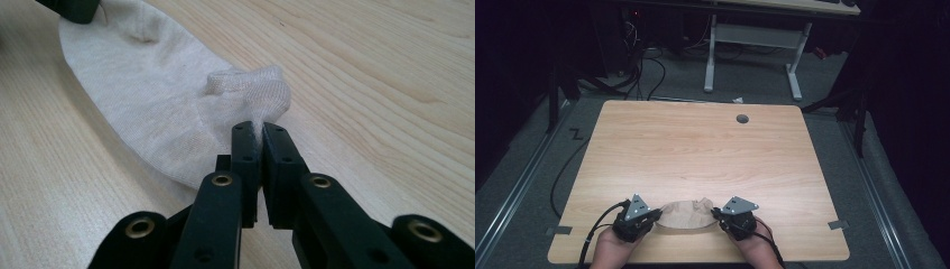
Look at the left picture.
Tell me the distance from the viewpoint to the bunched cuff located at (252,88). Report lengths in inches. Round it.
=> 4 in
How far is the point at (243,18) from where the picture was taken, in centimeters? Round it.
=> 22 cm
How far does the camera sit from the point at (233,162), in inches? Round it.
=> 3 in
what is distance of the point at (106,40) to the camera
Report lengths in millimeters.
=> 169 mm
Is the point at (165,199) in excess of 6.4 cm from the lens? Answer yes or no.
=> Yes
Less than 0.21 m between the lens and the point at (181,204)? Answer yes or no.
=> Yes
